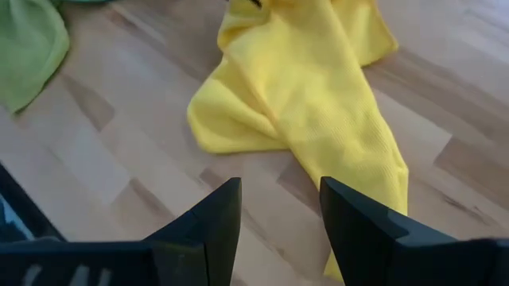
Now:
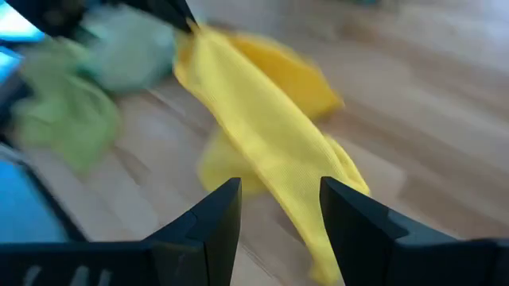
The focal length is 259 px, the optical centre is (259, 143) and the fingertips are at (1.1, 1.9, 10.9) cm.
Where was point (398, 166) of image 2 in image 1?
[445, 129]
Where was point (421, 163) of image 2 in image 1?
[471, 124]
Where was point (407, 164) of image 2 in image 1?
[454, 124]
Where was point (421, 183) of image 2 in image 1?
[466, 147]
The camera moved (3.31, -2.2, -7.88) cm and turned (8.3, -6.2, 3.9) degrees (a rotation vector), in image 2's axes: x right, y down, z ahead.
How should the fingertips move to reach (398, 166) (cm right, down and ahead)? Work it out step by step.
In image 1: (445, 129)
Lens distortion: small
With the camera's turn undone = (445, 129) rotated by (-8.3, 6.2, -3.9) degrees = (491, 152)
Parallax in x = 491 - 398 = 93 px
Pixels from centre = 491 - 259 = 232 px
Depth = (focal length × move right - pixels from centre × move ahead) / parallax = (259 × 3.31 - 232 × (-7.88)) / 93 = (857.29 - (-1828.16)) / 93 = 2685.45 / 93 = 28.9 cm
Right of the camera ≈ 15.7 cm
Down from the camera ≈ 2.6 cm
Offset = (right, down, depth) - fingertips = (15.7, 2.6, 28.9) - (1.1, 1.9, 10.9) = (14.6, 0.7, 18.0) cm
Between the fingers? no
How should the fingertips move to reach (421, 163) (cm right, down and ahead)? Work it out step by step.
In image 1: (471, 124)
Lens distortion: small
With the camera's turn undone = (471, 124) rotated by (-8.3, 6.2, -3.9) degrees = (521, 145)
Parallax in x = 521 - 421 = 100 px
Pixels from centre = 521 - 259 = 262 px
Depth = (focal length × move right - pixels from centre × move ahead) / parallax = (259 × 3.31 - 262 × (-7.88)) / 100 = (857.29 - (-2064.56)) / 100 = 2921.85 / 100 = 29.2 cm
Right of the camera ≈ 18.6 cm
Down from the camera ≈ 2.3 cm
Offset = (right, down, depth) - fingertips = (18.6, 2.3, 29.2) - (1.1, 1.9, 10.9) = (17.5, 0.4, 18.3) cm
Between the fingers? no
